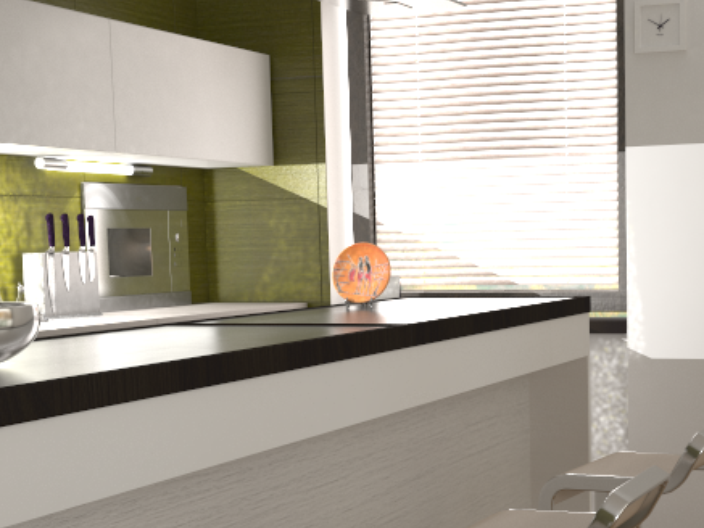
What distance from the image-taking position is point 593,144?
546cm

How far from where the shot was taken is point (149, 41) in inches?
200

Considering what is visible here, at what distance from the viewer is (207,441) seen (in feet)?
8.27

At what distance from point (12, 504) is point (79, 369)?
36 centimetres

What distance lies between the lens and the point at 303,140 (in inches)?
228

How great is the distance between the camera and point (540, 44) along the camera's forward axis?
18.2 feet

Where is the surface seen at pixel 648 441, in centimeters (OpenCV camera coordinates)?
(107, 64, 508)

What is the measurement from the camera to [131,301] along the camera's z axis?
5476 mm

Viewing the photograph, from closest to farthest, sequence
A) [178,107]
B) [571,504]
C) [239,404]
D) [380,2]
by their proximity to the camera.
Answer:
[239,404] → [380,2] → [571,504] → [178,107]

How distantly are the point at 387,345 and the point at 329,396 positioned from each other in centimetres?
29

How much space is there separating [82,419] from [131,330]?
1.20 metres

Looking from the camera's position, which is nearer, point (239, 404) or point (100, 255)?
point (239, 404)

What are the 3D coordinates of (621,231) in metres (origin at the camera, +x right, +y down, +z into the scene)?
(1.02, -0.13, 5.38)

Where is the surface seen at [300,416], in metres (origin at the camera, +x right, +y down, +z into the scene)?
(-0.10, 0.30, 2.83)

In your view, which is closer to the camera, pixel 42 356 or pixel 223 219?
pixel 42 356

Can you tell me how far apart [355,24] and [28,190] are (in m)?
1.56

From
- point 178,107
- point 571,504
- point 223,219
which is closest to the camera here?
point 571,504

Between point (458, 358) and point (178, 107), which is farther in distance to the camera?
point (178, 107)

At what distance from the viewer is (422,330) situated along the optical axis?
3377 millimetres

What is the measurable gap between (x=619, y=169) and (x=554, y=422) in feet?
3.86

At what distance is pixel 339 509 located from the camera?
11.3 feet

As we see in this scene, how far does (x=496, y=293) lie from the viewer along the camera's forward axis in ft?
18.4

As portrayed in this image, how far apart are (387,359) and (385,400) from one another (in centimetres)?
9
